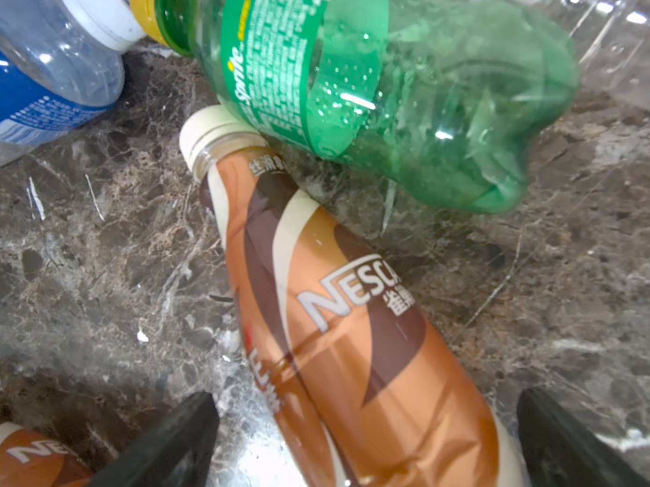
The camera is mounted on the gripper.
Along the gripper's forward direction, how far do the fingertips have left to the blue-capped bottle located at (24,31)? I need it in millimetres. 82
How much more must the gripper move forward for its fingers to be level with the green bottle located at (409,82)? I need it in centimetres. 3.5
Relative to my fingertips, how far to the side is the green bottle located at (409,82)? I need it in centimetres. right 1.4
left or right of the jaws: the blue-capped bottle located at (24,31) left
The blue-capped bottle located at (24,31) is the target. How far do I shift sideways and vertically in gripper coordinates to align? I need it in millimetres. left 132 / up 96
